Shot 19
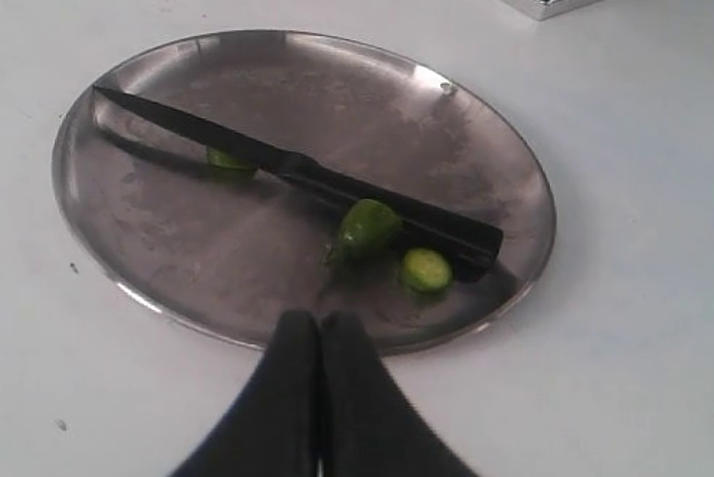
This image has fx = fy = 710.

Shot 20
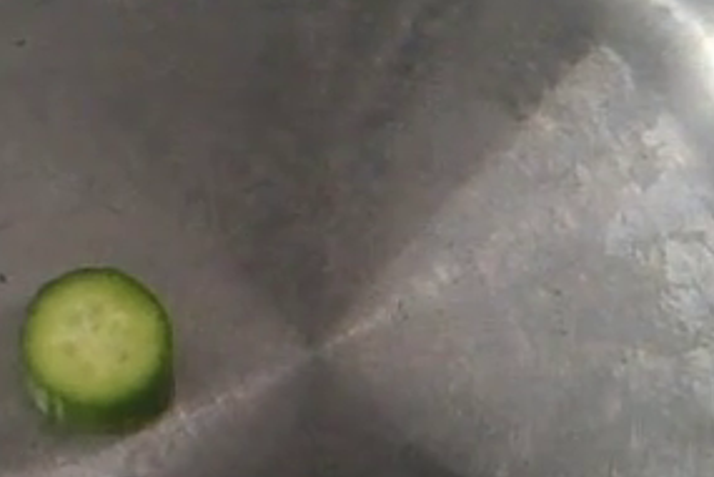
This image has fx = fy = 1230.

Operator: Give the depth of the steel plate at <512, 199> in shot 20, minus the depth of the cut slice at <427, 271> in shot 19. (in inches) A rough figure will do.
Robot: -3 in.
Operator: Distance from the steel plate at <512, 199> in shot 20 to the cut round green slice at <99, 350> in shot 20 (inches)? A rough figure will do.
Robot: Approx. 4 in.
